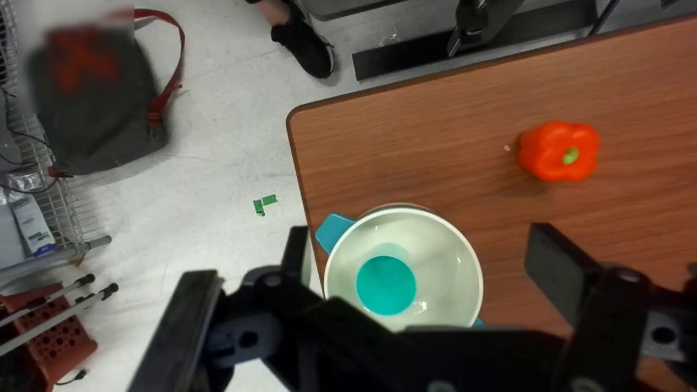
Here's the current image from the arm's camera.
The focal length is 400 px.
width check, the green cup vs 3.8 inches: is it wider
no
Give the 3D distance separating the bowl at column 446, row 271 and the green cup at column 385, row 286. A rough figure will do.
2 inches
